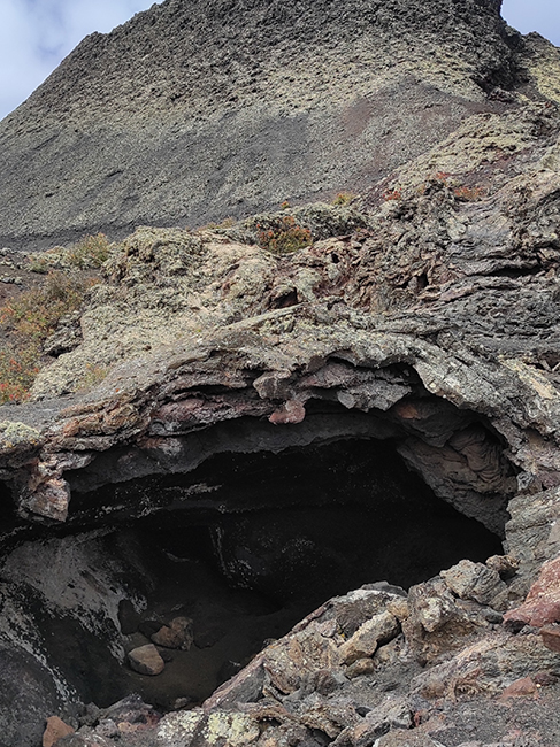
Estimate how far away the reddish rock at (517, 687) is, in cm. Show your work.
Edge pixels: (503, 690), (537, 687)
Real size ≈ 19.0 cm
Apparent size = √((537 - 503)² + (690 - 687)²) = 34 px
Focal length ≈ 650 px
Distance = focal length · real size / apparent size = 650 · 19.0 / 34 = 363.2 cm
